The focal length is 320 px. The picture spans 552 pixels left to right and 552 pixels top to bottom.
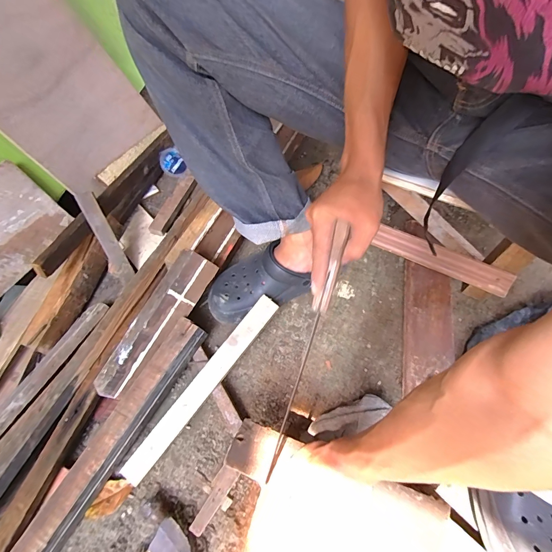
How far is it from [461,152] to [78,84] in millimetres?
770

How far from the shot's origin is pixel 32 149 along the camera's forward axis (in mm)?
614

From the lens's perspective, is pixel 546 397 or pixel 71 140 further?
pixel 71 140

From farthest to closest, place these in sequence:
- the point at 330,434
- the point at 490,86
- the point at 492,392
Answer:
the point at 330,434 → the point at 490,86 → the point at 492,392

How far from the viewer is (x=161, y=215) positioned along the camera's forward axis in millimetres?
724

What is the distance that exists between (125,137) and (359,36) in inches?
25.04

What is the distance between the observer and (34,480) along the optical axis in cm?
48.1

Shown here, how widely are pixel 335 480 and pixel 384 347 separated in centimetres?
23.2

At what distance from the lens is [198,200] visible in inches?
27.19

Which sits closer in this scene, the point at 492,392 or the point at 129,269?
the point at 492,392

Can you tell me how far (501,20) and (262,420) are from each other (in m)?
0.558

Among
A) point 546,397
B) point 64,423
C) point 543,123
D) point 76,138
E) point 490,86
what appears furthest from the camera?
point 76,138

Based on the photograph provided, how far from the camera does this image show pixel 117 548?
483 mm

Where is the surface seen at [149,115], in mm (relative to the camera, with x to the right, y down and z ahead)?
(-326, -415, 839)

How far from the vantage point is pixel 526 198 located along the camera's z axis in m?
0.277

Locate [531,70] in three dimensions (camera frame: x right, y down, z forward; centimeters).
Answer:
(15.9, -12.8, 20.2)

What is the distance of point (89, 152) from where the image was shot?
0.706 meters

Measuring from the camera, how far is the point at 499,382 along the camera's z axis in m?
0.185

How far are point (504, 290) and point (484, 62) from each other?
1.356 feet

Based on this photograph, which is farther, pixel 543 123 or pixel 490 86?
pixel 543 123

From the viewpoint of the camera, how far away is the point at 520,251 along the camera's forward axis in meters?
0.479

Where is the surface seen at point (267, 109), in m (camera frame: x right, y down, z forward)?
(-0.011, -0.215, 0.419)

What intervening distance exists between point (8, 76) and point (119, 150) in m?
0.219
